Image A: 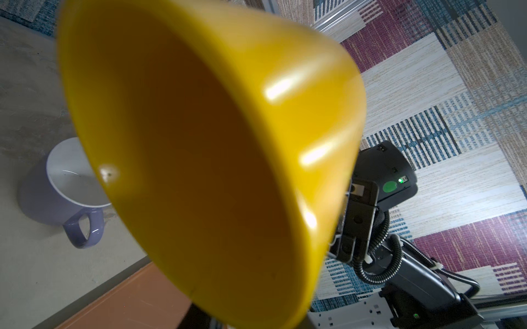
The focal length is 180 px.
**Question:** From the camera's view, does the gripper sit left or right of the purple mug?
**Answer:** Right

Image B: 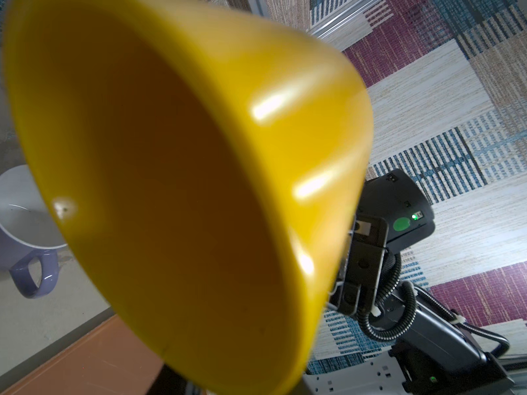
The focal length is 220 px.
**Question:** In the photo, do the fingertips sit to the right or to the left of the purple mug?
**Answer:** Right

